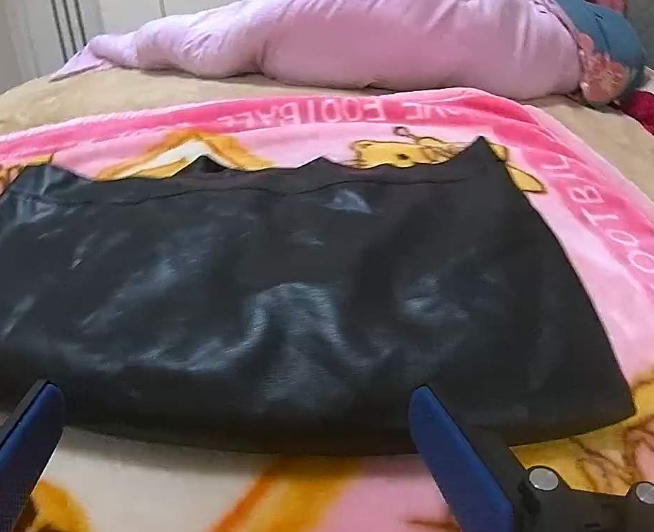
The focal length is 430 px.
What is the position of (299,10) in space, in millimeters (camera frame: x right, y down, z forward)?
(-31, -479, 714)

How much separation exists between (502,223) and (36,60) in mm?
3659

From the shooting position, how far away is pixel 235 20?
816 millimetres

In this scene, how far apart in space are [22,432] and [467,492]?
102 millimetres

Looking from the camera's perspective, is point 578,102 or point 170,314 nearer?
point 170,314

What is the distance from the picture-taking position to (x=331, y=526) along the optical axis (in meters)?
0.164

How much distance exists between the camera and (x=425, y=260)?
0.242 m

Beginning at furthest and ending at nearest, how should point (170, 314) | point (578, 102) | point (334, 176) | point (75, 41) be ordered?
point (75, 41), point (578, 102), point (334, 176), point (170, 314)

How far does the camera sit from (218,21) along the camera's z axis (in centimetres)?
88.7

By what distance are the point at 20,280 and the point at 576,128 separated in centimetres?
85.1

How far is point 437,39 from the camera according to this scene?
26.95 inches

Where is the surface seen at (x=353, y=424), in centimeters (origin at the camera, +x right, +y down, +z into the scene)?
(1.4, 7.0, 18.5)

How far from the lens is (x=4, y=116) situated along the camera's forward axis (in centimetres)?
86.0

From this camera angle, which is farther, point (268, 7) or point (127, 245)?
point (268, 7)

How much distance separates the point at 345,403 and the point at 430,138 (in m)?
0.428

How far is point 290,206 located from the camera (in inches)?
11.66

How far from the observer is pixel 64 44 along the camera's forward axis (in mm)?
2537

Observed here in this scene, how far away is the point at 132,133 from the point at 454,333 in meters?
0.554

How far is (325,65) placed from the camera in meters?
0.783

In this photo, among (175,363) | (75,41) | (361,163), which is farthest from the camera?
(75,41)

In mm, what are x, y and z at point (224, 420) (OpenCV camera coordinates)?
(-45, 71, 185)

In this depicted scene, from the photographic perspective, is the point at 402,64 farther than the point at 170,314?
Yes

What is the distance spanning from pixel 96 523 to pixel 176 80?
1.050 meters
